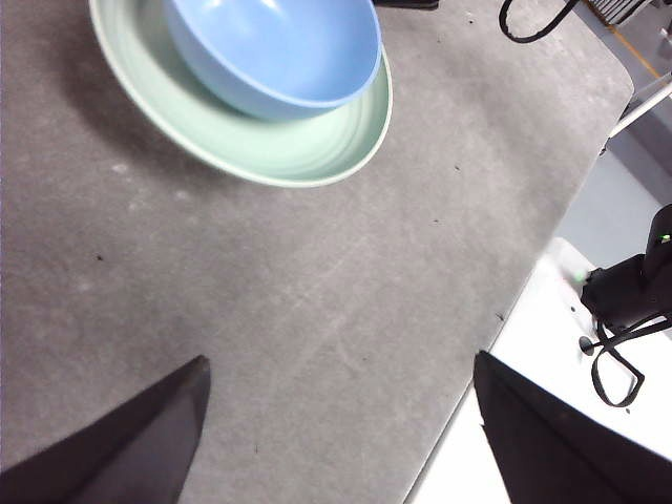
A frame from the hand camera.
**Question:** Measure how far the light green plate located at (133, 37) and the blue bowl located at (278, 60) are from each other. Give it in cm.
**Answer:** 10.6 cm

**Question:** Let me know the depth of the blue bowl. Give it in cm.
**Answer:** 38.4 cm

